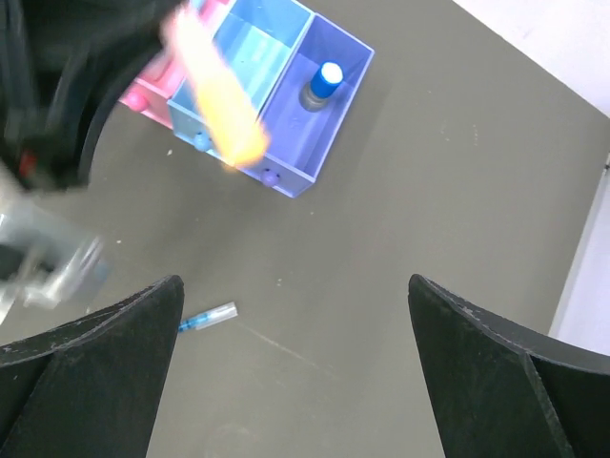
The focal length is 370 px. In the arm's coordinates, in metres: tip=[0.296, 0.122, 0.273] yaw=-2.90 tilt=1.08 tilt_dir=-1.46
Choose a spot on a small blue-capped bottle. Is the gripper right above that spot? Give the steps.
Small blue-capped bottle: pixel (319, 86)
Where the gripper would land: (238, 296)
Gap right in the picture ≈ 0.069 m
Gap up in the picture ≈ 0.218 m
Picture right, in the arm's axes = (cos(yaw), sin(yaw)) = (cos(-2.90), sin(-2.90)) = (-0.971, -0.239)
Picture up, in the arm's axes = (-sin(yaw), cos(yaw)) = (0.239, -0.971)
Move = gap right × picture right + gap up × picture up = 0.069 × (-0.971, -0.239) + 0.218 × (0.239, -0.971) = (-0.015, -0.228) m
New position = tip + move = (0.296, 0.122) + (-0.015, -0.228) = (0.281, -0.106) m
Distance to move = √((-0.015)² + (-0.228)²) = 0.228 m
Lined up (within 0.02 m)? 0.228 ≥ 0.02, so no
